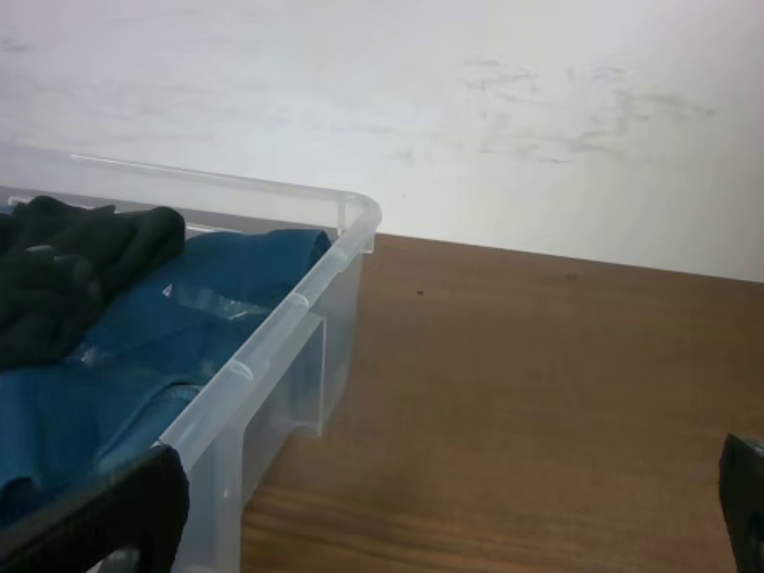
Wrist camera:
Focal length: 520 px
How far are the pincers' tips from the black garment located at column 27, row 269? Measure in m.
The gap is 0.250 m.
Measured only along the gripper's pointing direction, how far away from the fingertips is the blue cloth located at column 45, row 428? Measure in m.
Approx. 0.080 m.
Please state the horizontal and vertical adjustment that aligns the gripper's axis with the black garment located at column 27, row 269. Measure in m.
You'd move 0.196 m left and 0.025 m down.
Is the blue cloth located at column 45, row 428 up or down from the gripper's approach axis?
The gripper should go down.
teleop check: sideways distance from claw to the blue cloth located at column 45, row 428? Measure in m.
0.146 m left, more or less.
